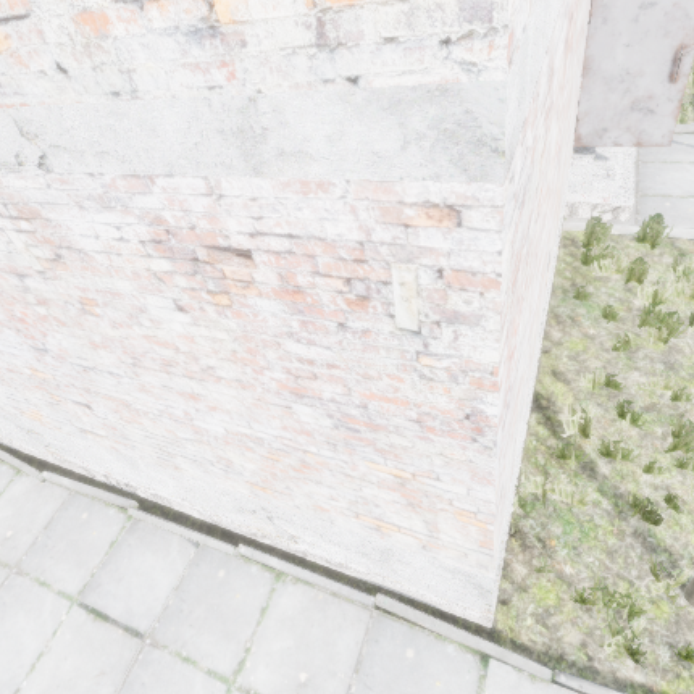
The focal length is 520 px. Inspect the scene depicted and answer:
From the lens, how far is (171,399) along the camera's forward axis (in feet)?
12.0

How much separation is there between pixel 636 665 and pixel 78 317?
16.3ft

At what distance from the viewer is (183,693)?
4.79 metres

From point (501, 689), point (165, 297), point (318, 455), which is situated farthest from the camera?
point (501, 689)

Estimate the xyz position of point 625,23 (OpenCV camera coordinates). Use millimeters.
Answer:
(3295, -3871, 6064)

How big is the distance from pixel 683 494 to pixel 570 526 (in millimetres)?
1112

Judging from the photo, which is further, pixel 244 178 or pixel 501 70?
pixel 244 178

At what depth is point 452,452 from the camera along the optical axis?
2762mm

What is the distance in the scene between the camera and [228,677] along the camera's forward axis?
482 cm

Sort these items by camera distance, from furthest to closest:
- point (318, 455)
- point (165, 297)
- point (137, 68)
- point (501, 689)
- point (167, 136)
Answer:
point (501, 689)
point (318, 455)
point (165, 297)
point (167, 136)
point (137, 68)

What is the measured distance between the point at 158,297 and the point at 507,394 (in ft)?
6.22

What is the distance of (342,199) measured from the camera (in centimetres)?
176

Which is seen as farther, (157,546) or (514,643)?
(157,546)

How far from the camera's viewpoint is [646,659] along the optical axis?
13.7ft

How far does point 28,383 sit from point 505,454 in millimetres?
4155

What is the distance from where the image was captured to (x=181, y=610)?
526cm

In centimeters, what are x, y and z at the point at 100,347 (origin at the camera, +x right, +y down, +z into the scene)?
(-169, -1, 345)

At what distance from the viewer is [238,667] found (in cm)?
485

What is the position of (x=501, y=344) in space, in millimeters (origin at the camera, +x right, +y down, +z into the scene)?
(602, -19, 2082)

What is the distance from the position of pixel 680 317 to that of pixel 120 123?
684 cm

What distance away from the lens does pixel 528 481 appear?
553 cm

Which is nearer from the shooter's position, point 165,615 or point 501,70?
point 501,70

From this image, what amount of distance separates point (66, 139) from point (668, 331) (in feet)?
21.4
